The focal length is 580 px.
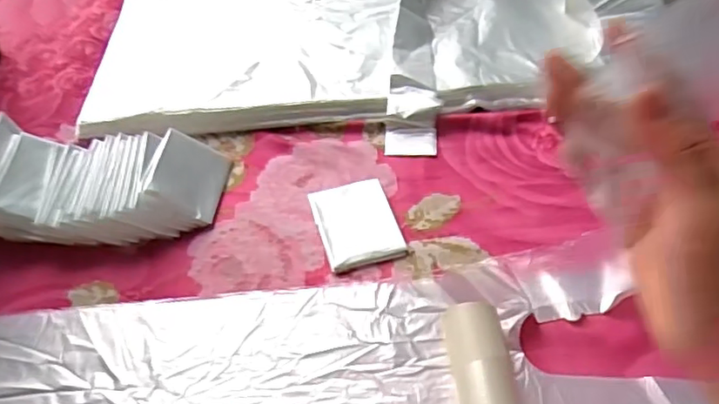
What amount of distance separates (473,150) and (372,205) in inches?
4.61

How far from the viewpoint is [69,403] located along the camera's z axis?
0.400 metres

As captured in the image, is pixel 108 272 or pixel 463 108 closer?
pixel 108 272

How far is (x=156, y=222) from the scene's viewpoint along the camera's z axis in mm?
481

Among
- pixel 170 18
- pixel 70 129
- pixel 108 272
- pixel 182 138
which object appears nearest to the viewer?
pixel 108 272

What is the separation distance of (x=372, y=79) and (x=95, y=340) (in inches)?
13.65

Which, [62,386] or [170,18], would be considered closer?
[62,386]

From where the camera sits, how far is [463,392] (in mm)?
366

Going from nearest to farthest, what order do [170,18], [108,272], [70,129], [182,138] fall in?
[108,272], [182,138], [70,129], [170,18]

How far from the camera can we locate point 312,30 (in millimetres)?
641

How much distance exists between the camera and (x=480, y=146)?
0.544 meters

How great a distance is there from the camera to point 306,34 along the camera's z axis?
0.635 m

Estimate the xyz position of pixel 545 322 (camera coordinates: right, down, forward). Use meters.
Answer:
(0.134, 0.087, 0.419)

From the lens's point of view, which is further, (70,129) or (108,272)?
(70,129)

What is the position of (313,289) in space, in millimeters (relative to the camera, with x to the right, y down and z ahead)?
(-36, 68, 451)

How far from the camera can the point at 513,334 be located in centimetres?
40.2

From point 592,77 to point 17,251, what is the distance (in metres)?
0.463

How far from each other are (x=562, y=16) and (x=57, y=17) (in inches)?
23.84

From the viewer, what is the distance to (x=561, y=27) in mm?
622

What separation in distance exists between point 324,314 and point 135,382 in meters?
0.141

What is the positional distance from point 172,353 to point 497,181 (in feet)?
0.992

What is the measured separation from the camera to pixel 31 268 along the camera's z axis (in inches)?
18.81

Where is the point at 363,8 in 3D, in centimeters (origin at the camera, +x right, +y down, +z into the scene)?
(0.5, -22.3, 66.9)
